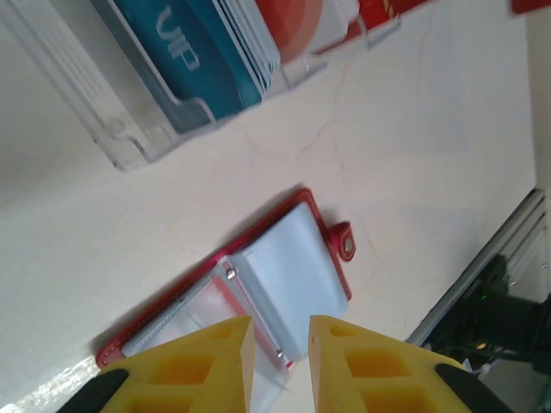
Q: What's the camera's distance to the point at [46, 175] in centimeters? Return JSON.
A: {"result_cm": 15}
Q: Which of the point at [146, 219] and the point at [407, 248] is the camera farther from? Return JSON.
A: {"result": "point at [407, 248]"}
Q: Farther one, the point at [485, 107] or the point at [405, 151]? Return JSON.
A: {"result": "point at [485, 107]"}
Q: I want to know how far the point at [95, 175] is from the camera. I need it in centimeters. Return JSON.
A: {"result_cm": 16}
